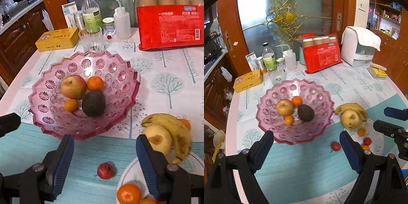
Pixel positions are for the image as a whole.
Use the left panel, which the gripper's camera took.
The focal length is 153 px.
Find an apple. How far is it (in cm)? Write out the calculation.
Pixel: (73, 86)
Endpoints: (60, 85), (86, 88)
Apparent span = sqrt((86 - 60)^2 + (88 - 85)^2) = 26 px
Actual span: about 6.8 cm
Depth = focal length * actual span / apparent span = 153 * 6.8 / 26 = 40.0 cm
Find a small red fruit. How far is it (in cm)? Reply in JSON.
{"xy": [105, 171], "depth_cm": 26.6}
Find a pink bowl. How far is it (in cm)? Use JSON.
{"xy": [44, 123], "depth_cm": 31.9}
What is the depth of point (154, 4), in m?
0.408
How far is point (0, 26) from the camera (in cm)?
105.4
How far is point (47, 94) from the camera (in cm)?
40.2
